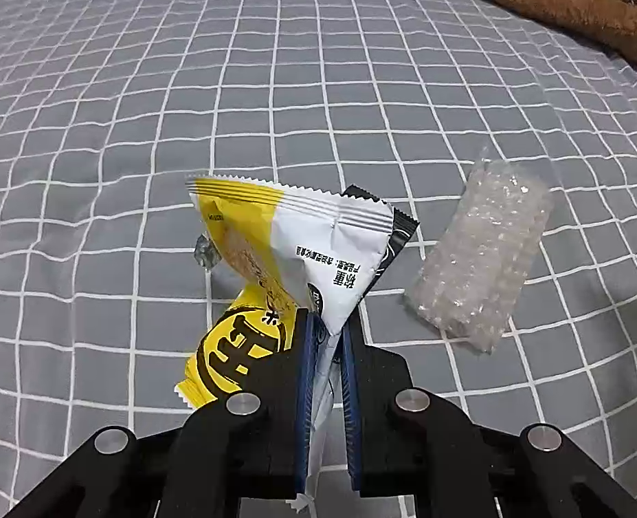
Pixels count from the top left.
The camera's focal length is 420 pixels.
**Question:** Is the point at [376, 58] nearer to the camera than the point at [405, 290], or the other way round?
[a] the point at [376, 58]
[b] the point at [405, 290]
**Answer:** b

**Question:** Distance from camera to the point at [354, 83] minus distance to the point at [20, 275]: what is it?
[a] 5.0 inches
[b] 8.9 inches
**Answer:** a

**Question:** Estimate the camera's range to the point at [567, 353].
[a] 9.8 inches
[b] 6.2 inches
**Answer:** a

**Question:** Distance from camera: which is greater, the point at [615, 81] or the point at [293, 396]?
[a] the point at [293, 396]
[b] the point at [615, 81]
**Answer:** b

